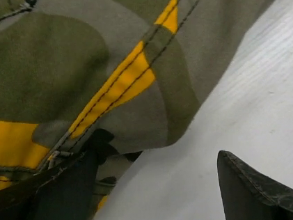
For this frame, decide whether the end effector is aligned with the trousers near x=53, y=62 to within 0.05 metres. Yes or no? No.
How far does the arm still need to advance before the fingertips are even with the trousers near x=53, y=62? Approx. 0.018 metres.
